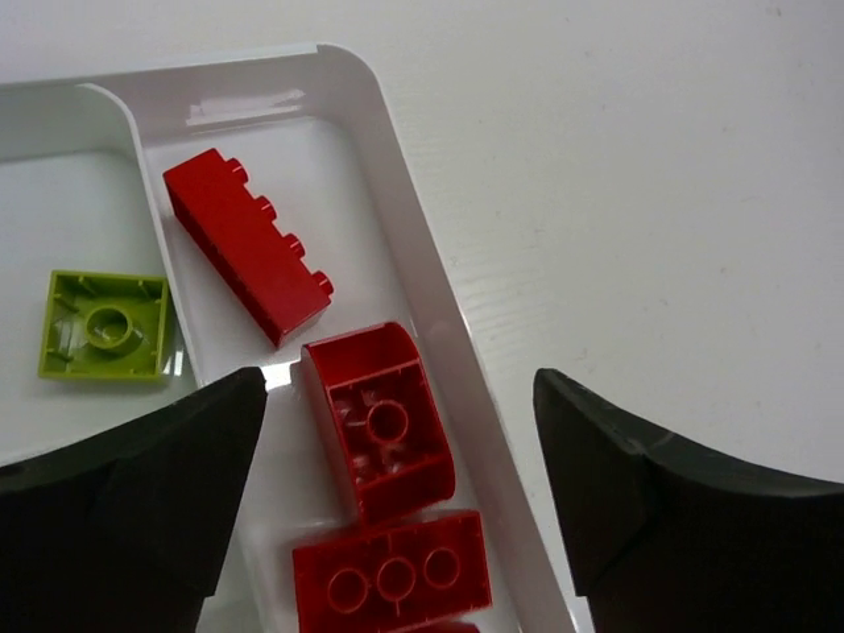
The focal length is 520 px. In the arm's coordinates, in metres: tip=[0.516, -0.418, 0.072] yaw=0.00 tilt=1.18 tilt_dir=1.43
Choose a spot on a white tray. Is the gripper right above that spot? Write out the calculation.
White tray: at (303, 118)
Going straight down, the gripper lands at: (393, 385)
Gap right in the picture: about -0.030 m
Gap up in the picture: about 0.113 m
Picture right, in the arm's axes = (cos(yaw), sin(yaw)) = (cos(0.00), sin(0.00)) = (1.000, 0.000)
Picture up, in the arm's axes = (-sin(yaw), cos(yaw)) = (0.000, 1.000)
Move = gap right * picture right + gap up * picture up = -0.030 * (1.000, 0.000) + 0.113 * (0.000, 1.000) = (-0.030, 0.113) m
Goal = tip + move = (0.516, -0.418) + (-0.030, 0.113) = (0.486, -0.305) m
Distance to move = sqrt((-0.030)^2 + 0.113^2) = 0.117 m
Lined up (within 0.02 m)? 0.117 >= 0.02, so no
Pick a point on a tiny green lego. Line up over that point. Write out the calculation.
Tiny green lego: at (107, 323)
Going straight down, the gripper lands at: (393, 385)
Gap right in the picture: about -0.086 m
Gap up in the picture: about 0.019 m
Picture right, in the arm's axes = (cos(yaw), sin(yaw)) = (cos(0.00), sin(0.00)) = (1.000, 0.000)
Picture up, in the arm's axes = (-sin(yaw), cos(yaw)) = (0.000, 1.000)
Move = gap right * picture right + gap up * picture up = -0.086 * (1.000, 0.000) + 0.019 * (0.000, 1.000) = (-0.086, 0.019) m
Goal = tip + move = (0.516, -0.418) + (-0.086, 0.019) = (0.430, -0.399) m
Distance to move = sqrt((-0.086)^2 + 0.019^2) = 0.088 m
Lined up already (within 0.02 m)? 0.088 >= 0.02, so no
